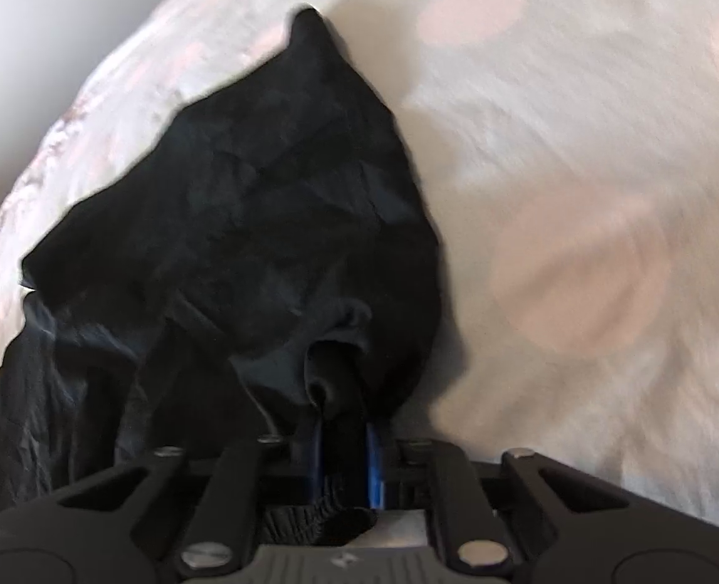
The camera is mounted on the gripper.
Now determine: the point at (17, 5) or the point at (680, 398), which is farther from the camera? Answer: the point at (17, 5)
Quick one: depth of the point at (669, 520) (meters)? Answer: about 0.054 m
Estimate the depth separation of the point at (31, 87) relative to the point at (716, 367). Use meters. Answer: about 1.212 m
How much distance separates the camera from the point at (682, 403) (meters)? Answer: about 0.134 m
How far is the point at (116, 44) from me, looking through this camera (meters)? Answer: about 1.402 m
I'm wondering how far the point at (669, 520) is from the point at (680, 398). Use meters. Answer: about 0.104 m
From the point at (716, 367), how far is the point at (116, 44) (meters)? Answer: about 1.892 m
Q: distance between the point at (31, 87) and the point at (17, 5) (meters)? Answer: about 0.348 m
